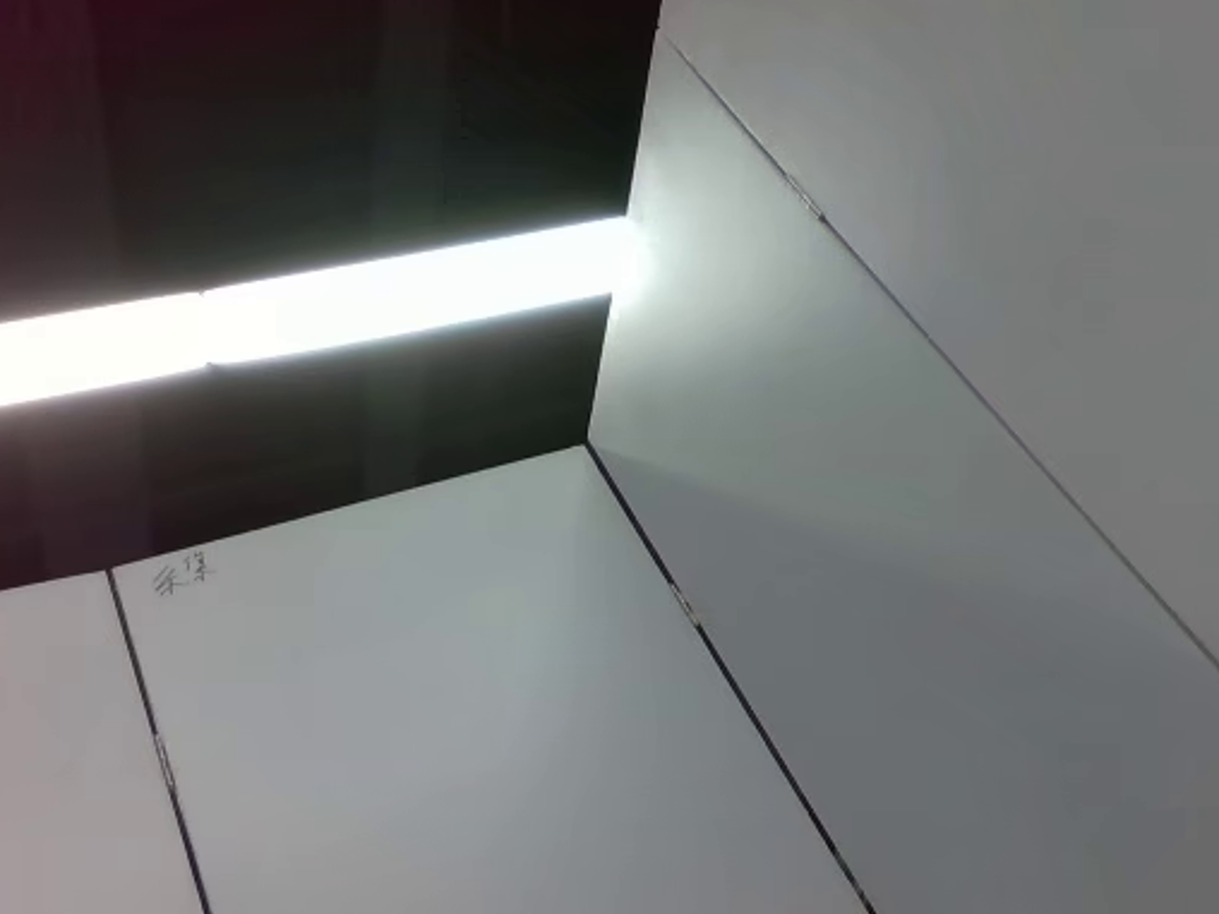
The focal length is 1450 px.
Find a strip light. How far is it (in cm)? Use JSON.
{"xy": [241, 332], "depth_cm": 206.9}
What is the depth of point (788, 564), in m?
1.025
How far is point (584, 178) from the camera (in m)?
2.556
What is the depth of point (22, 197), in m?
2.000
